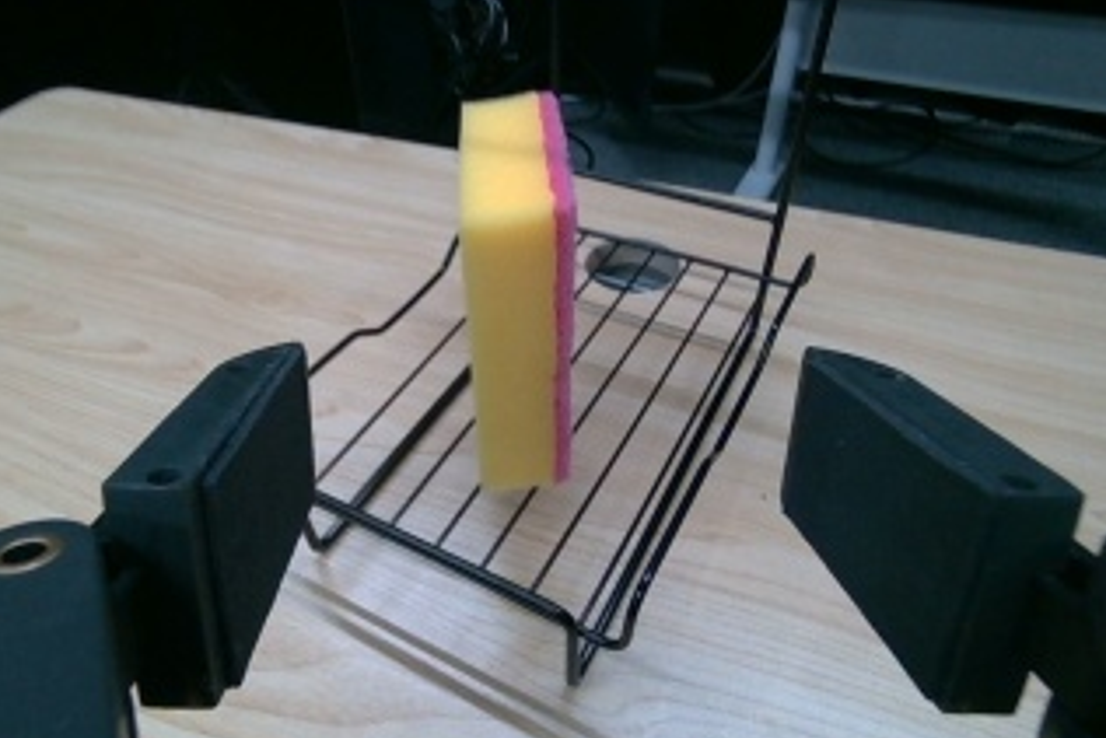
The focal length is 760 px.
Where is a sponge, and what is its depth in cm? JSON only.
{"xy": [519, 204], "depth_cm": 19.0}
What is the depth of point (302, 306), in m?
0.405
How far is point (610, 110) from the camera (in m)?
1.771
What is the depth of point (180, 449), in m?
0.073
